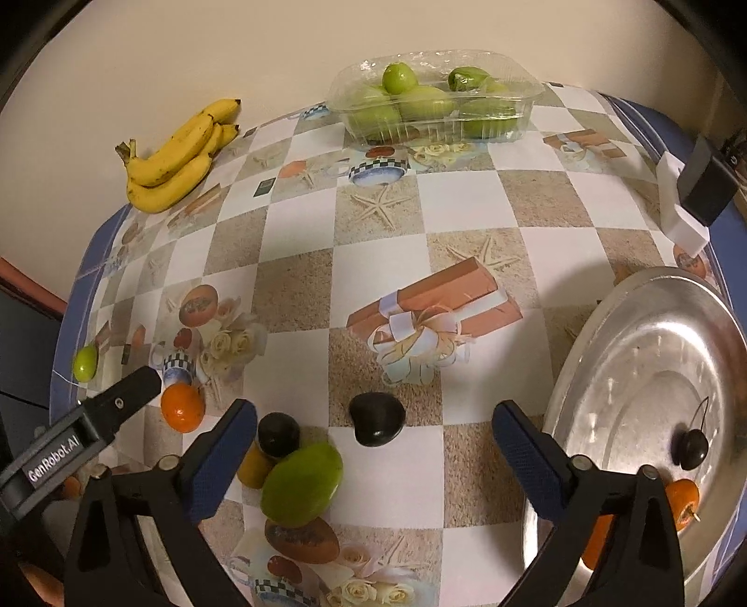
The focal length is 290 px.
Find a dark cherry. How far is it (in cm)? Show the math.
Position in the image: (377, 413)
Endpoints: (372, 391), (385, 444)
Span in the image = sqrt((385 - 372)^2 + (444 - 391)^2) = 55 px
Real span: about 2.8 cm
Depth = focal length * real span / span in the image = 290 * 2.8 / 55 = 14.8 cm
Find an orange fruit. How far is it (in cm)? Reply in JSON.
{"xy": [182, 407], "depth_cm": 16.3}
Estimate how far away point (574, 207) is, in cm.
16.8
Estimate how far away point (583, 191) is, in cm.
17.0
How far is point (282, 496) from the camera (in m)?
0.123
